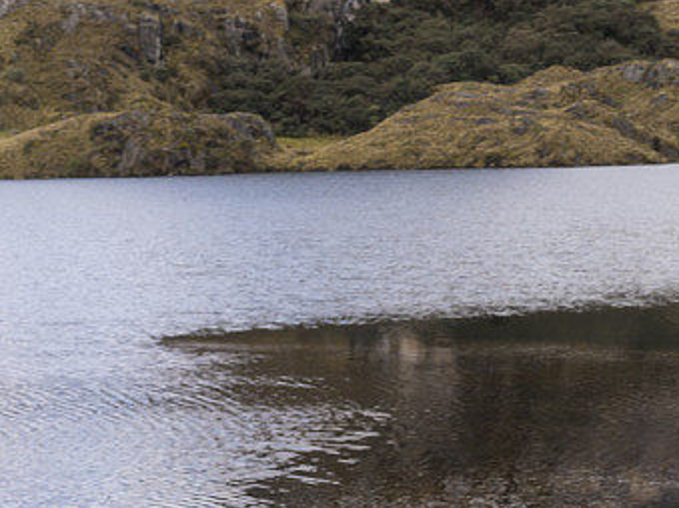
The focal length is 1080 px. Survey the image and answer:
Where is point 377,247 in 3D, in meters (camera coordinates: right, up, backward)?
(1.55, 0.29, -43.12)

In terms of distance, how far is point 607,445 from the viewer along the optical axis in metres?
13.4

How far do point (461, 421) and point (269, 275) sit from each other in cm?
2094

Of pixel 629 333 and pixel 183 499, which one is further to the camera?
pixel 629 333

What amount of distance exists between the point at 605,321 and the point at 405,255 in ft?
55.9

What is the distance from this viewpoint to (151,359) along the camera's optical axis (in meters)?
22.1

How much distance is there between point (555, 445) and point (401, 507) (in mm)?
2941

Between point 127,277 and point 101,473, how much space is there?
24.0 metres

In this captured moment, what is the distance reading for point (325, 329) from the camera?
2435cm

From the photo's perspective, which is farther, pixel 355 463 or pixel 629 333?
pixel 629 333

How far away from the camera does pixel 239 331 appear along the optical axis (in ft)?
81.9

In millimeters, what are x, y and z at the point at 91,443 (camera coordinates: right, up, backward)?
(-3375, -2583, -15790)

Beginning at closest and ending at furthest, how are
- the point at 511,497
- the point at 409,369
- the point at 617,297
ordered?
the point at 511,497 → the point at 409,369 → the point at 617,297

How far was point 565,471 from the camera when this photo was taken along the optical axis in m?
12.4

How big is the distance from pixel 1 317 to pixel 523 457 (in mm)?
19656

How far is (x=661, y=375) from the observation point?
17.4m

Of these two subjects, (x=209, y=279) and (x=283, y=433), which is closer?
(x=283, y=433)

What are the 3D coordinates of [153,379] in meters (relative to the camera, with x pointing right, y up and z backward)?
(-3.25, -2.19, -20.03)

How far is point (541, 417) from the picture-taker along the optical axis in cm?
1515

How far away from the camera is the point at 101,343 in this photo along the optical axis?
24620 millimetres

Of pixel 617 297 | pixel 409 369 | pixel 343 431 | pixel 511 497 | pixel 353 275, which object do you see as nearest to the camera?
pixel 511 497

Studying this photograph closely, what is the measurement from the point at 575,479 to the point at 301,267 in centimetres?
2586

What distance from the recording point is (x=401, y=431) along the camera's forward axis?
1491 cm
